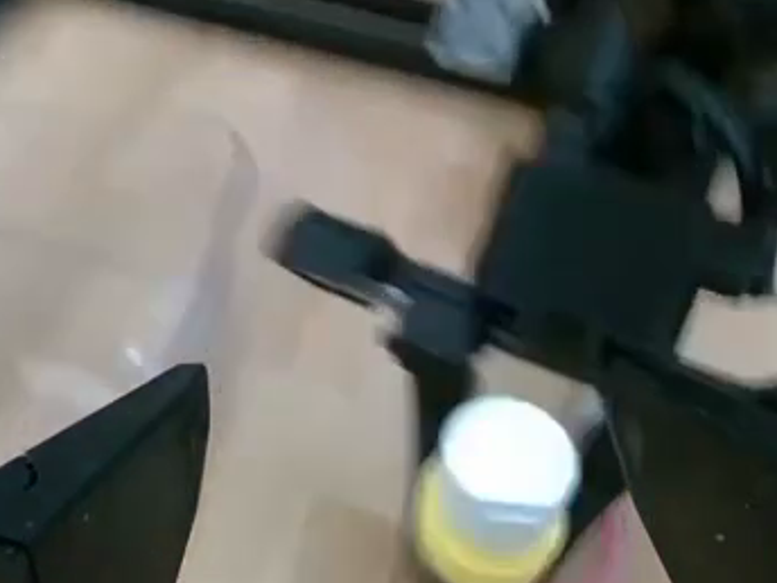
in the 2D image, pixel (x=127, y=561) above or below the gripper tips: below
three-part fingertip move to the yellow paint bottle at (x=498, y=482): right by 2.5 centimeters, down by 4.6 centimeters, forward by 3.8 centimeters
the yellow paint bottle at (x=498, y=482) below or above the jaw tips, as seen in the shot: below
